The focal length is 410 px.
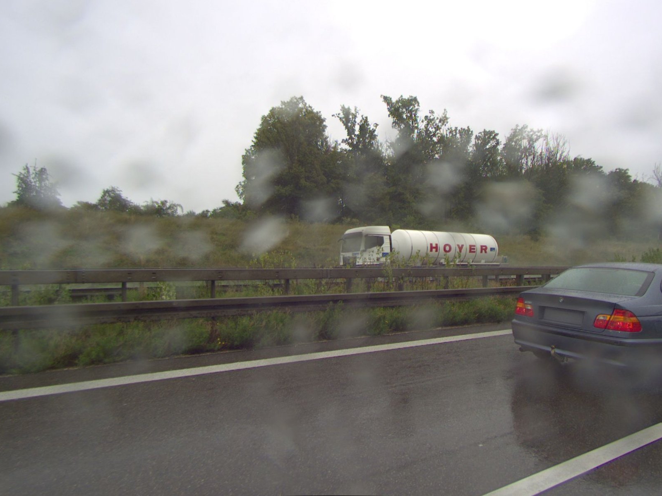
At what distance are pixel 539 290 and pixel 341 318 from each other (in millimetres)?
3494

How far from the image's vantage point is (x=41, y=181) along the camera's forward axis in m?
54.6

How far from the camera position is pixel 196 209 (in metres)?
39.9

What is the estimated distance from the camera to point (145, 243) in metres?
30.1

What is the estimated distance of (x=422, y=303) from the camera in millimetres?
8362

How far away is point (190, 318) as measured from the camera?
22.1 ft

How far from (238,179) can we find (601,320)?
62.1 m

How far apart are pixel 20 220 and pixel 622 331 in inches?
1392

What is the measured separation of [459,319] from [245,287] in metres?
4.71

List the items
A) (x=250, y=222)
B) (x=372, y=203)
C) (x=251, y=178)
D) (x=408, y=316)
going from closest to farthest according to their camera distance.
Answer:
(x=408, y=316) < (x=250, y=222) < (x=251, y=178) < (x=372, y=203)

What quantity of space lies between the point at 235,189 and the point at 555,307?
203 feet

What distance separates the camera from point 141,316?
19.5 ft

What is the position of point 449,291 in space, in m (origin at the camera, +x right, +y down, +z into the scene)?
(2.67, 0.93, 9.12)

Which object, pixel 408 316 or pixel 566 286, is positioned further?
pixel 408 316

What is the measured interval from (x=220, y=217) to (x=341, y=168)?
2254 centimetres

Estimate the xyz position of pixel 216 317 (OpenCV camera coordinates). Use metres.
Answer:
(-1.89, 1.10, 6.75)

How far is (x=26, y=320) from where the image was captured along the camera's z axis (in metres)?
5.37

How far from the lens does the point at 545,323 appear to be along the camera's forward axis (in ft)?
15.3

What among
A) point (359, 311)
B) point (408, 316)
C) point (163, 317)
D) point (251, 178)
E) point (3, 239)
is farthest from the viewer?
point (251, 178)

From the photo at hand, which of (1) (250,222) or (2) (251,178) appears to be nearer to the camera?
(1) (250,222)

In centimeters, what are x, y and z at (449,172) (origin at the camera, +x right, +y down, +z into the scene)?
(2265, -1393, 7774)

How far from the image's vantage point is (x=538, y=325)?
15.5 feet

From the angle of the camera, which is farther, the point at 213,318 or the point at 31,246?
the point at 31,246
